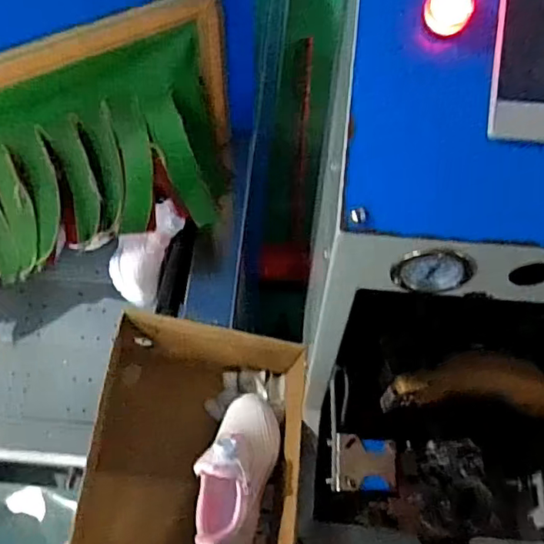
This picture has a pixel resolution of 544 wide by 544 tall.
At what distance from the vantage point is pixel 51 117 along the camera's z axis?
32.96 inches

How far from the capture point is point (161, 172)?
34.40 inches

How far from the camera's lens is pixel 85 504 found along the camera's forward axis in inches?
25.89

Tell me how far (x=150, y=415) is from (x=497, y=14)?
596mm

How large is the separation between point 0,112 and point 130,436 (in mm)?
479

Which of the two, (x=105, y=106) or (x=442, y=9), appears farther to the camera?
(x=105, y=106)

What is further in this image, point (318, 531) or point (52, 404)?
point (52, 404)

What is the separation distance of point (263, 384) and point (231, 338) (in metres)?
0.11

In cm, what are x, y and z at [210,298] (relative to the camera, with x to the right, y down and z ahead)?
(-10.0, 4.8, 89.8)

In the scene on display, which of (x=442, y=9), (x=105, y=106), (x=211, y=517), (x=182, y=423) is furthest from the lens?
(x=105, y=106)

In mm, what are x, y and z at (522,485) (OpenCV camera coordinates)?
(402, 343, 855)

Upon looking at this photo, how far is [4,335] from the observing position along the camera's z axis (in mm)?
910

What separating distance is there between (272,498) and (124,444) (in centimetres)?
21.6

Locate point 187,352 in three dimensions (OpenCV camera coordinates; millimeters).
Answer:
(-114, 111, 737)

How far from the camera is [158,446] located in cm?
74.0

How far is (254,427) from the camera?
28.01 inches

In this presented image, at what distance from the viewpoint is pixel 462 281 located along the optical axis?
0.40 meters

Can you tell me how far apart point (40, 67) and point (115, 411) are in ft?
1.60

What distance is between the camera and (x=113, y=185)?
2.963 ft

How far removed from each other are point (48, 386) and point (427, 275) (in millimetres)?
688

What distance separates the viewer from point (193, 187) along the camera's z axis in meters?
0.90

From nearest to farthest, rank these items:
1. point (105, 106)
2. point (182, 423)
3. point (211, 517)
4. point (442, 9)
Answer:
1. point (442, 9)
2. point (211, 517)
3. point (182, 423)
4. point (105, 106)

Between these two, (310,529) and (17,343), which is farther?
(17,343)
